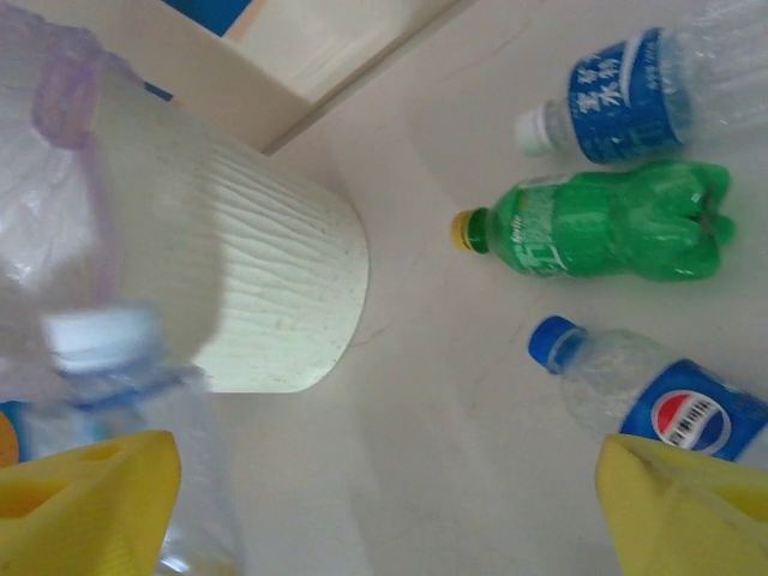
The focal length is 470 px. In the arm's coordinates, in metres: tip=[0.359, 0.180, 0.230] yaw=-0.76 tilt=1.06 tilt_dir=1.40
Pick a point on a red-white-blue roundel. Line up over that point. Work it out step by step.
Red-white-blue roundel: at (672, 414)
Going straight down, the gripper lands at: (682, 457)
Error right in the image ≈ 0.013 m (measured in the arm's xy plane; from this camera angle, the point appears left of the landing spot)
Error up in the image ≈ 0.017 m
Image right, in the arm's axes = (cos(yaw), sin(yaw)) = (cos(-0.76), sin(-0.76)) = (0.725, -0.689)
Image up, in the arm's axes = (-sin(yaw), cos(yaw)) = (0.689, 0.725)
Move = error right × image right + error up × image up = 0.013 × (0.725, -0.689) + 0.017 × (0.689, 0.725) = (0.021, 0.003) m
New position = tip + move = (0.359, 0.180) + (0.021, 0.003) = (0.380, 0.183) m
Distance to move = √(0.021² + 0.003²) = 0.021 m
Lined up before the move (within 0.02 m)? 0.021 ≥ 0.02, so no
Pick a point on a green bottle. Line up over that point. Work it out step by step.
Green bottle: at (600, 229)
Going straight down, the gripper lands at: (682, 457)
Error right in the image ≈ -0.002 m
Error up in the image ≈ 0.108 m
Image right, in the arm's axes = (cos(yaw), sin(yaw)) = (cos(-0.76), sin(-0.76)) = (0.725, -0.689)
Image up, in the arm's axes = (-sin(yaw), cos(yaw)) = (0.689, 0.725)
Move = error right × image right + error up × image up = -0.002 × (0.725, -0.689) + 0.108 × (0.689, 0.725) = (0.073, 0.080) m
New position = tip + move = (0.359, 0.180) + (0.073, 0.080) = (0.432, 0.260) m
Distance to move = √(0.073² + 0.080²) = 0.108 m
Lined up before the move (within 0.02 m)? 0.108 ≥ 0.02, so no
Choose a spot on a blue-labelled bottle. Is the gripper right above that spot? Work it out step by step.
Blue-labelled bottle: at (624, 97)
Going straight down, the gripper lands at: (682, 457)
Error right in the image ≈ 0.021 m (measured in the arm's xy plane; from this camera angle, the point appears left of the landing spot)
Error up in the image ≈ 0.173 m
Image right, in the arm's axes = (cos(yaw), sin(yaw)) = (cos(-0.76), sin(-0.76)) = (0.725, -0.689)
Image up, in the arm's axes = (-sin(yaw), cos(yaw)) = (0.689, 0.725)
Move = error right × image right + error up × image up = 0.021 × (0.725, -0.689) + 0.173 × (0.689, 0.725) = (0.134, 0.111) m
New position = tip + move = (0.359, 0.180) + (0.134, 0.111) = (0.493, 0.291) m
Distance to move = √(0.134² + 0.111²) = 0.174 m
Lined up (within 0.02 m)? 0.174 ≥ 0.02, so no
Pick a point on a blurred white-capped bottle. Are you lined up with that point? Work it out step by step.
Blurred white-capped bottle: at (102, 348)
Going straight down, the gripper lands at: (682, 457)
Error right in the image ≈ -0.108 m
Error up in the image ≈ 0.034 m
Image right, in the arm's axes = (cos(yaw), sin(yaw)) = (cos(-0.76), sin(-0.76)) = (0.725, -0.689)
Image up, in the arm's axes = (-sin(yaw), cos(yaw)) = (0.689, 0.725)
Move = error right × image right + error up × image up = -0.108 × (0.725, -0.689) + 0.034 × (0.689, 0.725) = (-0.055, 0.099) m
New position = tip + move = (0.359, 0.180) + (-0.055, 0.099) = (0.304, 0.279) m
Distance to move = √((-0.055)² + 0.099²) = 0.113 m
Lined up (within 0.02 m)? 0.113 ≥ 0.02, so no
